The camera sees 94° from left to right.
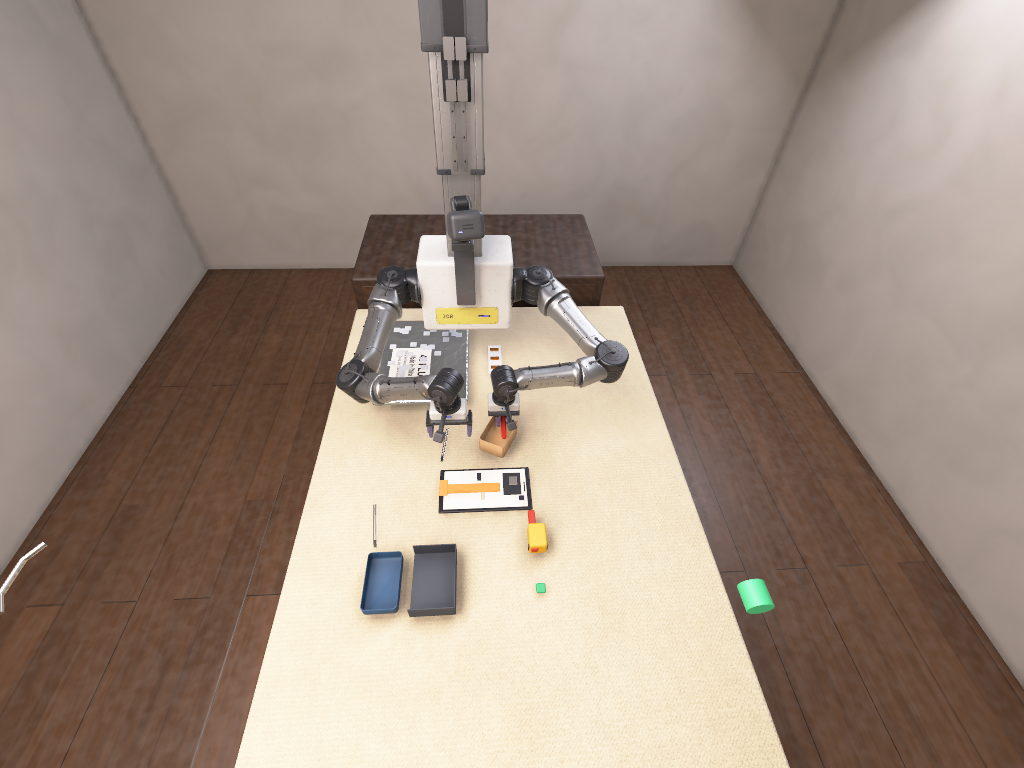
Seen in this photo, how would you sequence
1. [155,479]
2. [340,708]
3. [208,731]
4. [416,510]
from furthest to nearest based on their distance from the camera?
[155,479] > [208,731] > [416,510] > [340,708]

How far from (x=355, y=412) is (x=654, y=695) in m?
1.212

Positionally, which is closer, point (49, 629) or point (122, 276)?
point (49, 629)

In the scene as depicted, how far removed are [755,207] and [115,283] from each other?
13.392ft

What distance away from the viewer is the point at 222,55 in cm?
260.0

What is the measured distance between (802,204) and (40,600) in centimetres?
430.0

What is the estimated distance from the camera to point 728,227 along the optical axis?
11.613ft

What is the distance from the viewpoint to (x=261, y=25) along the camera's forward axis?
2.517m

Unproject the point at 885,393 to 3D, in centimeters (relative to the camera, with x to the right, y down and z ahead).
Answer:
(185.8, 4.7, 237.4)

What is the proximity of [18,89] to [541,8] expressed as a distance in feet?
8.091

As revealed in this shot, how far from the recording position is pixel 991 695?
69.81 inches

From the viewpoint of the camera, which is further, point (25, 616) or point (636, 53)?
point (636, 53)

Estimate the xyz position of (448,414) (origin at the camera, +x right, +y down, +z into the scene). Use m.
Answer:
(-0.164, 0.079, 1.229)

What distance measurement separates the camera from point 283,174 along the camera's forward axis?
10.078 feet

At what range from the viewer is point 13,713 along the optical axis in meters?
1.647

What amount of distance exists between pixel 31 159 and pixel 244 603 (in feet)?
7.195

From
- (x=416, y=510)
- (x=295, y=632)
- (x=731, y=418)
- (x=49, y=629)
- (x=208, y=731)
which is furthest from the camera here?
(x=731, y=418)

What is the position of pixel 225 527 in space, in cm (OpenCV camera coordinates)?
(-128.4, 64.3, 213.9)

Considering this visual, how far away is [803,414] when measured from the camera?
2.711 m

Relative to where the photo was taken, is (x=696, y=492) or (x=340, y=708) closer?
(x=340, y=708)

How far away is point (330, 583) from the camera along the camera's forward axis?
125.9 cm

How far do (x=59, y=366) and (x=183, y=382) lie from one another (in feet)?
1.795

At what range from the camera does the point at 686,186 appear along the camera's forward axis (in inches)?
129.63
